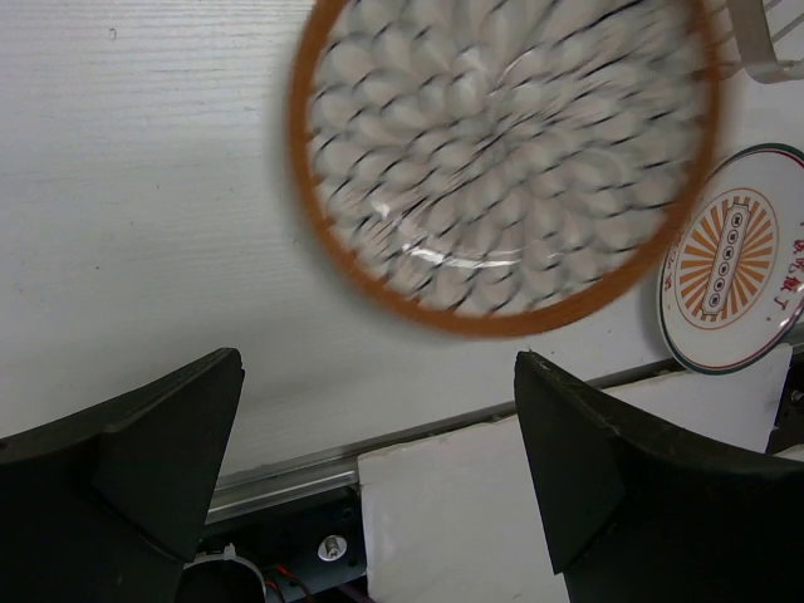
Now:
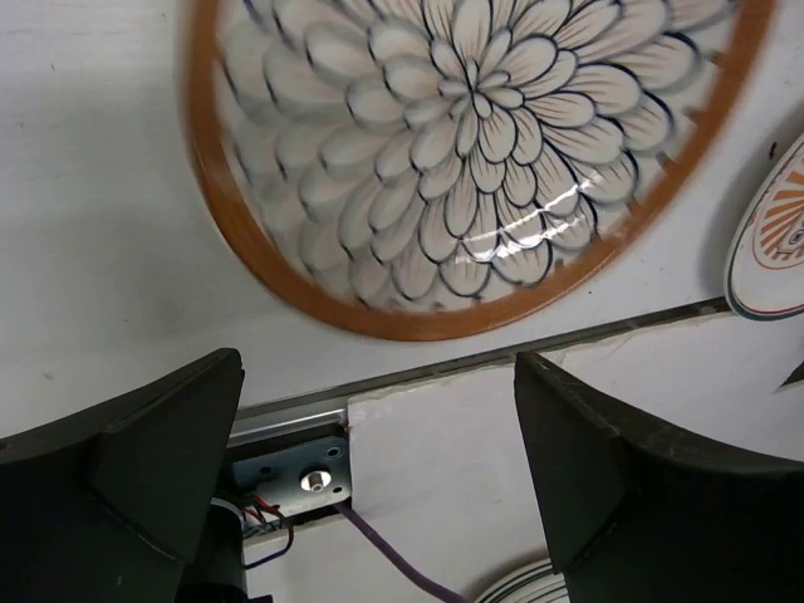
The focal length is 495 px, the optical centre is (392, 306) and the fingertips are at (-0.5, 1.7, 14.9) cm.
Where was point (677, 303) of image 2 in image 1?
[633, 365]
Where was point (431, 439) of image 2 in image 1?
[438, 505]
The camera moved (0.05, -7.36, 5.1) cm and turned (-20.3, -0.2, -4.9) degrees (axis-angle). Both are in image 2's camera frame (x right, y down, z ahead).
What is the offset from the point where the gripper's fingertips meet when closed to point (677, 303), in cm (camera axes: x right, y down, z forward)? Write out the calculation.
In image 1: (633, 365)
Lens distortion: small
With the camera's turn undone = (633, 365) rotated by (20.3, 0.2, 4.9) degrees = (640, 209)
Shift in y = 209 - 303 = -94 px
Pixels from centre = 209 - 306 = -97 px
Depth = (focal length × move down - pixels from centre × move ahead) / shift = (495 × (-7.36) - (-97) × 5.1) / (-94) = (-3643.2 - (-494.7)) / (-94) = -3148.5 / (-94) = 33.5 cm
Right of the camera ≈ 19.6 cm
Down from the camera ≈ -0.2 cm
From the fingertips = (right, down, depth) - fingertips = (19.6, -0.2, 33.5) - (-0.5, 1.7, 14.9) = (20.1, -1.9, 18.6) cm
Between the fingers? no
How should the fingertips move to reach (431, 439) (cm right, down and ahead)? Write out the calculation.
In image 1: (438, 505)
Lens distortion: small
With the camera's turn undone = (438, 505) rotated by (20.3, 0.2, 4.9) degrees = (428, 323)
Shift in y = 323 - 439 = -116 px
Pixels from centre = 323 - 306 = 17 px
Depth = (focal length × move down - pixels from centre × move ahead) / shift = (495 × (-7.36) - 17 × 5.1) / (-116) = (-3643.2 - 86.7) / (-116) = -3729.9 / (-116) = 32.2 cm
Right of the camera = (x - centre x) × depth / focal length = (431 - 392) × 32.2 / 495 = 2.5 cm
Down from the camera = (y - centre y) × depth / focal length = (439 - 306) × 32.2 / 495 = 8.7 cm
From the fingertips = (right, down, depth) - fingertips = (2.5, 8.7, 32.2) - (-0.5, 1.7, 14.9) = (3.0, 7.0, 17.3) cm
Between the fingers? no
